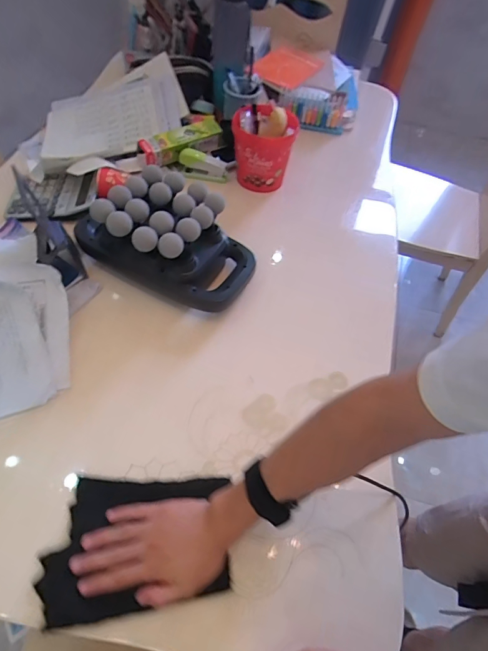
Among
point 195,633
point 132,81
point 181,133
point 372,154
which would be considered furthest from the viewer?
point 372,154

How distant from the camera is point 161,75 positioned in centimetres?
90.4

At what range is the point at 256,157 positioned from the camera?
0.75 m

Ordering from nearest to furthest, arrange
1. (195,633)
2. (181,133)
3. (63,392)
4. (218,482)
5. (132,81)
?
(195,633) < (218,482) < (63,392) < (181,133) < (132,81)

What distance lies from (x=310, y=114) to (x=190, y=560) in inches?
38.93

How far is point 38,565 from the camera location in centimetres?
40.8

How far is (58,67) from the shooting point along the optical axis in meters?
1.37

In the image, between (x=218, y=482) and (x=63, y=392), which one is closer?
(x=218, y=482)

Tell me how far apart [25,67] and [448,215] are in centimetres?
172.8

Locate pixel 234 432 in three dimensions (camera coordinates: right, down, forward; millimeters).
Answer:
(-12, 147, 513)

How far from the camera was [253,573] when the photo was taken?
0.42 meters

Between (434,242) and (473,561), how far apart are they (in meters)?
1.43

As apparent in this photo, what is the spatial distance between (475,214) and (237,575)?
64.79 inches

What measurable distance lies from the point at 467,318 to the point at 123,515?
161.6 cm

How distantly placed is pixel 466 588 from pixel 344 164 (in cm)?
104.9

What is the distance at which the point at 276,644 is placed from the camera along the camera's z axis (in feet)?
1.26

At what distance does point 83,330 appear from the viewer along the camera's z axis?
57.3 centimetres

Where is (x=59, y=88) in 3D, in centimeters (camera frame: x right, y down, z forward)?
(-70.4, -90.4, 142.5)

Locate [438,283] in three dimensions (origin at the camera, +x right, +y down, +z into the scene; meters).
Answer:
(0.873, -0.189, 1.674)

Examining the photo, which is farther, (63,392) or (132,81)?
(132,81)

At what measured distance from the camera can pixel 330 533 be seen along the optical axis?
450 millimetres

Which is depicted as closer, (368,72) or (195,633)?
(195,633)

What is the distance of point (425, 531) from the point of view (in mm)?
668
